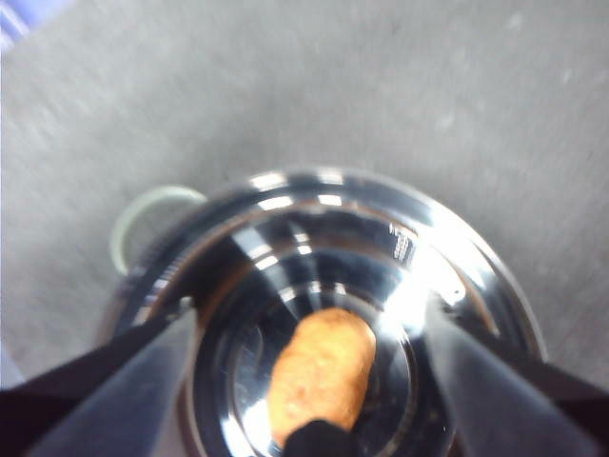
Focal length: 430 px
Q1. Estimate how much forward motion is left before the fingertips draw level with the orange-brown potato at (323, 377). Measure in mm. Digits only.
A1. 95

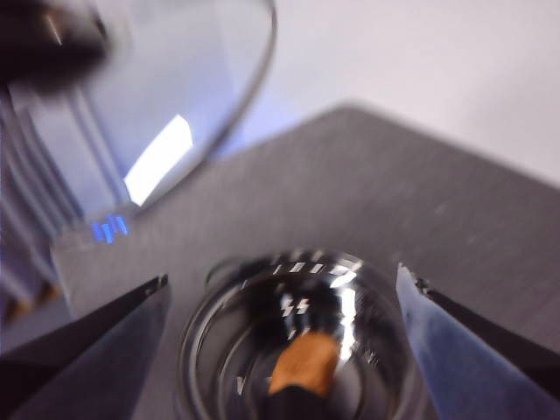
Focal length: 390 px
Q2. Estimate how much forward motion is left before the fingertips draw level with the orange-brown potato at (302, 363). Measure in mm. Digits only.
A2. 210

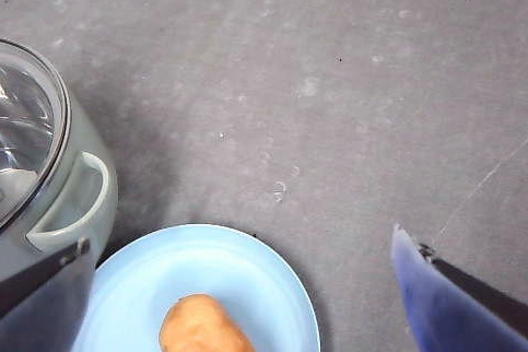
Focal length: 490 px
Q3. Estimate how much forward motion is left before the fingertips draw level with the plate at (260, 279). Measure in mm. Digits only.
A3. 228

